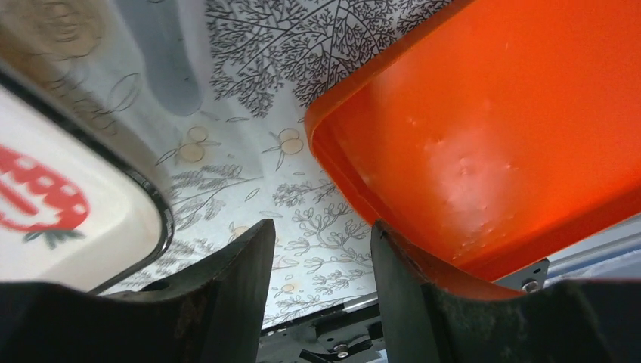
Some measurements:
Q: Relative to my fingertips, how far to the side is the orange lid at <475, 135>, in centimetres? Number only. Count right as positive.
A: 8.2
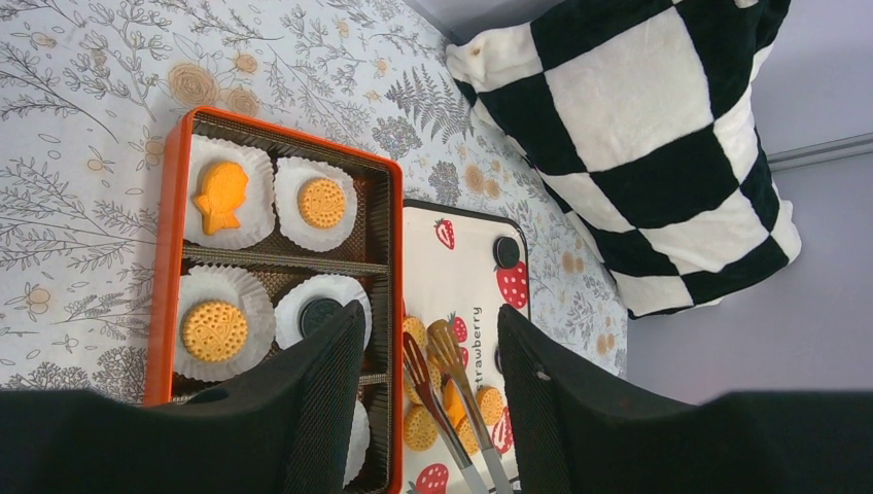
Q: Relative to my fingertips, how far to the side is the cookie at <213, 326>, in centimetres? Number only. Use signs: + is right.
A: -17.6
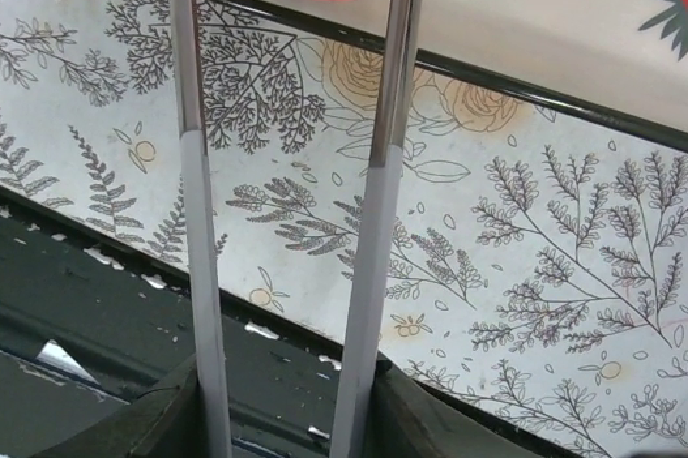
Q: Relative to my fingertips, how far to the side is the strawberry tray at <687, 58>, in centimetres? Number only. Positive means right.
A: 13.6
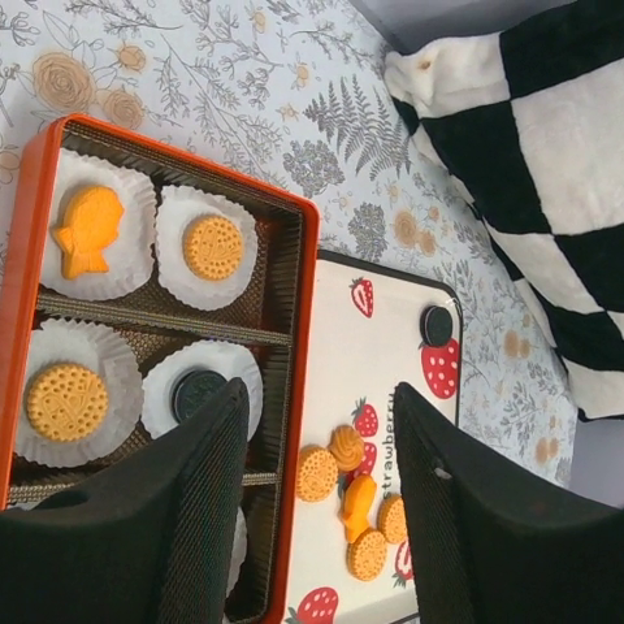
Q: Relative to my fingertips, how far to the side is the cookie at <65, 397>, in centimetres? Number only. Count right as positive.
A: -16.0
